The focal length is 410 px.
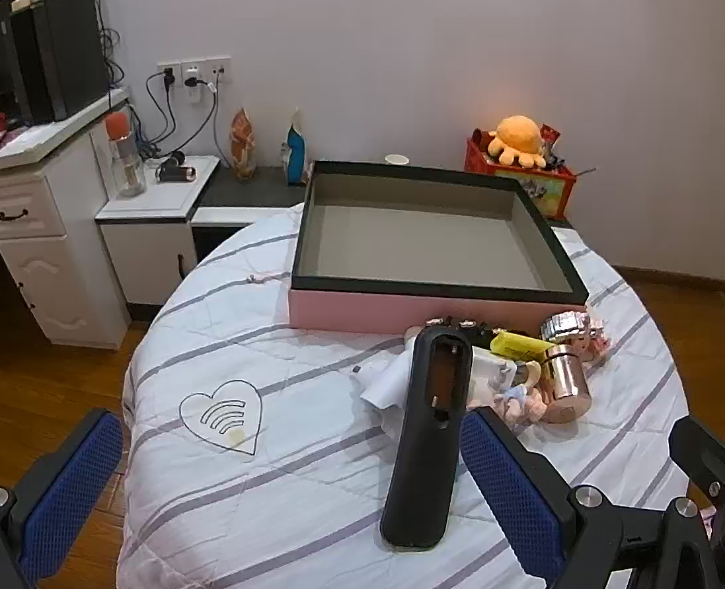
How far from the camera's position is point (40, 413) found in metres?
0.935

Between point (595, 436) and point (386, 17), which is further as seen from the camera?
point (386, 17)

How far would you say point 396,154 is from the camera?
1324mm

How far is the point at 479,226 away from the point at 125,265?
1060 millimetres

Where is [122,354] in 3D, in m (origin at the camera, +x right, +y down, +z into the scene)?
(-0.780, 0.204, 1.163)

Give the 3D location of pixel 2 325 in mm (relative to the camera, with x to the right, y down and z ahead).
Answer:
(-1418, 131, 1151)

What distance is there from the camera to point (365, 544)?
0.745 feet

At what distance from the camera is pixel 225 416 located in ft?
0.938

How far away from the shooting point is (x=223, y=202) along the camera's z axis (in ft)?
3.652

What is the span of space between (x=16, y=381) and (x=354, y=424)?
1.364 m

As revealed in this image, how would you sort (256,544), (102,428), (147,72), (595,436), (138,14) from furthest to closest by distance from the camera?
1. (147,72)
2. (138,14)
3. (595,436)
4. (256,544)
5. (102,428)

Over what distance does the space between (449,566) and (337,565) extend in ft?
0.241

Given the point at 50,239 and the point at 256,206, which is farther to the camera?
the point at 256,206

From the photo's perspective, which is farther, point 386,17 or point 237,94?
point 237,94

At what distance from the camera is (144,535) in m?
0.220

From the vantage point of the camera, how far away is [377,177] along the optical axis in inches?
20.22

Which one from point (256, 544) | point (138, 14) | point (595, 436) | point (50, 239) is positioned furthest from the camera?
point (138, 14)

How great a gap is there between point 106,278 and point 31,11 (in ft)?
2.789

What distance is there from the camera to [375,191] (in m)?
0.523

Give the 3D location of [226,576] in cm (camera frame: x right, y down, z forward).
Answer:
(-7.6, 17.8, 20.0)

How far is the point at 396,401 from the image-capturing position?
0.882 feet

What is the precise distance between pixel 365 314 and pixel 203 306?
0.508 feet

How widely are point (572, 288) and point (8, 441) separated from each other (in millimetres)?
1430
